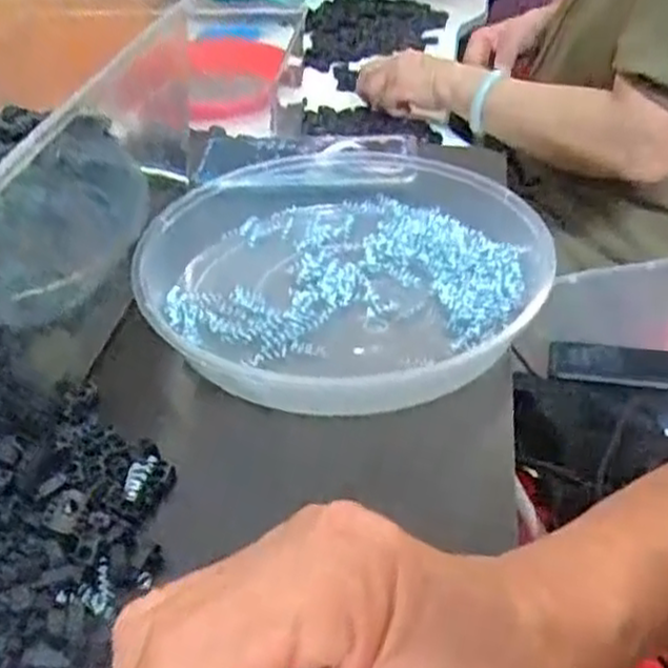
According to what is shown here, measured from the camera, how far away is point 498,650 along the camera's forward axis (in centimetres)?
17.7

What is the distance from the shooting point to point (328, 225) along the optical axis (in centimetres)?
53.2

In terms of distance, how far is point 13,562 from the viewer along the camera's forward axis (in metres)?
0.317

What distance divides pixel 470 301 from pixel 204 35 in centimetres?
80.0

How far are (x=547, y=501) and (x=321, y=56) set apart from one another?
77.0cm

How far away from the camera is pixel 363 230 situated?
52.4 cm

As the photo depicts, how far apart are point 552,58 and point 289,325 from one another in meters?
0.649

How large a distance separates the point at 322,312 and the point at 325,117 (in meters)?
0.542

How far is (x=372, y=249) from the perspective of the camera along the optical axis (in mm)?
503

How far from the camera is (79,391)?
0.405 m

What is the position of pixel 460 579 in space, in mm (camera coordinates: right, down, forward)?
(28, 55, 180)

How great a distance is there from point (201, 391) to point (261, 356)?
0.121 ft

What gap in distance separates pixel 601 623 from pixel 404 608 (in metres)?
0.059

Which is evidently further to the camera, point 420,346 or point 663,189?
point 663,189

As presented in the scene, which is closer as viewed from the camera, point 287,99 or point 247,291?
point 247,291

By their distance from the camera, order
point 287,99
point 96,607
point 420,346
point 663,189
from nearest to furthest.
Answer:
point 96,607 → point 420,346 → point 663,189 → point 287,99

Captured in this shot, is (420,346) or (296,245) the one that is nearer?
(420,346)

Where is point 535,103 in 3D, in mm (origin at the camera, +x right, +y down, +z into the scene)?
(202, -230, 780)

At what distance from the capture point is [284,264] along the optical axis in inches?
19.67

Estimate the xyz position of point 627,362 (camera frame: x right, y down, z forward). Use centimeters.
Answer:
(25.9, 2.5, 69.7)

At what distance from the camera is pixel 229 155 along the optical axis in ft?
2.045

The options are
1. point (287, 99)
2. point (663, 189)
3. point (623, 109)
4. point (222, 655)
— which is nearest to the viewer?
point (222, 655)

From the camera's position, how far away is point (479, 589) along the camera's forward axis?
18.1 centimetres
